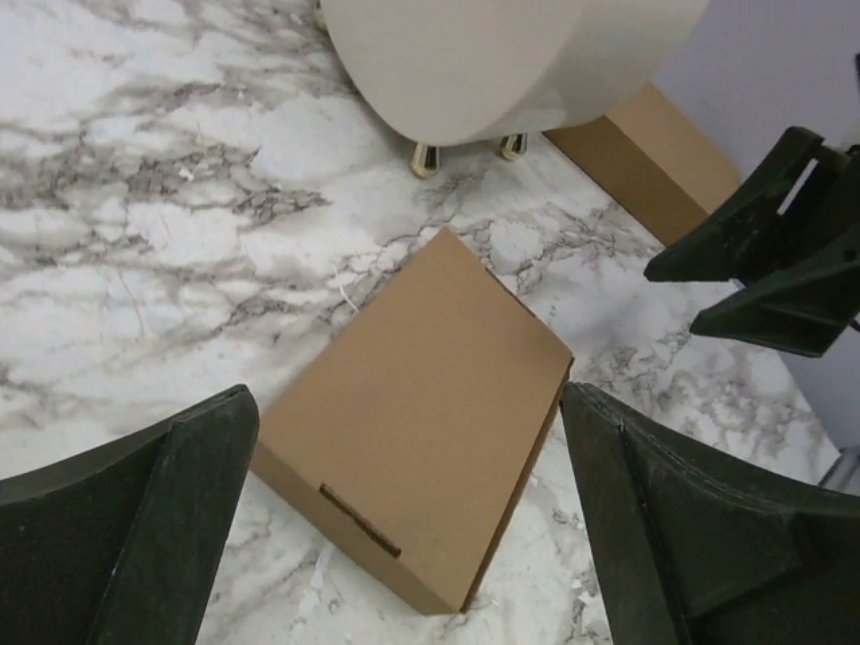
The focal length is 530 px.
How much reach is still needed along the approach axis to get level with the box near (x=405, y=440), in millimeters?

50 mm

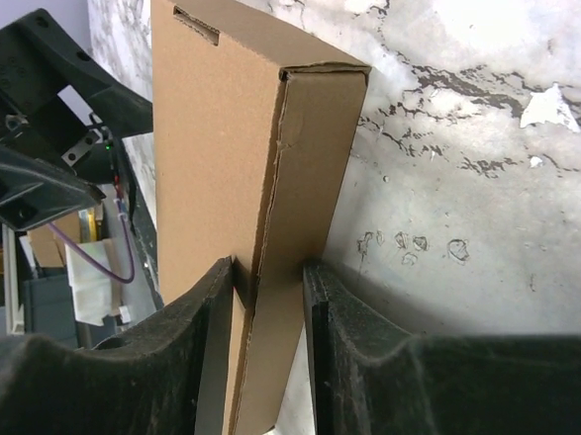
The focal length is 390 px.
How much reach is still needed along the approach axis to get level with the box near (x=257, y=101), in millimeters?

13 mm

